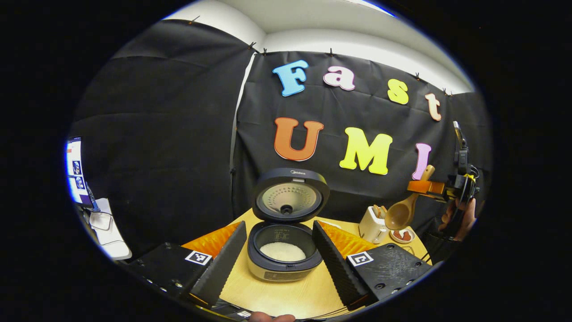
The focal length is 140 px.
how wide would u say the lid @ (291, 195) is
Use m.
0.209 m.
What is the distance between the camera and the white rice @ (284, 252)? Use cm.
41.9 cm.
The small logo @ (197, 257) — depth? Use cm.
5.9 cm.
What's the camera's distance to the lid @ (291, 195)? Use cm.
39.8 cm.
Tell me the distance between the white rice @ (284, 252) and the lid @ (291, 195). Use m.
0.259 m.
